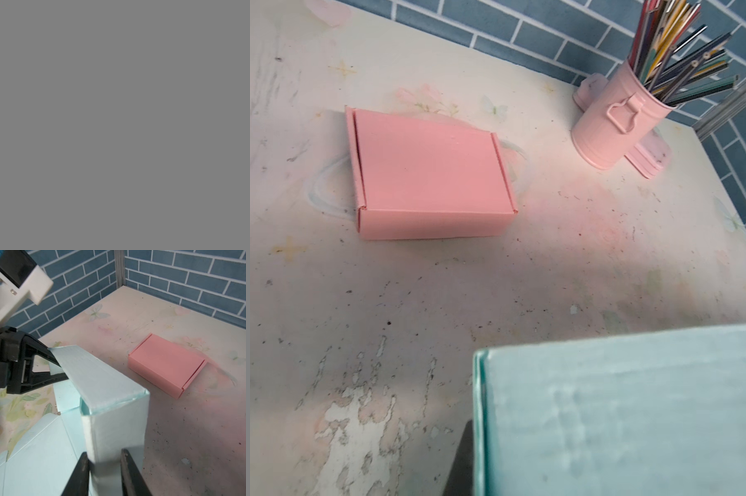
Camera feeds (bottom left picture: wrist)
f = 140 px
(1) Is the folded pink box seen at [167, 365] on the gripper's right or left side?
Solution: Right.
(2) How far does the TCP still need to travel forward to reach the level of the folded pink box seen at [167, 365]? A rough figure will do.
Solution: 24cm.
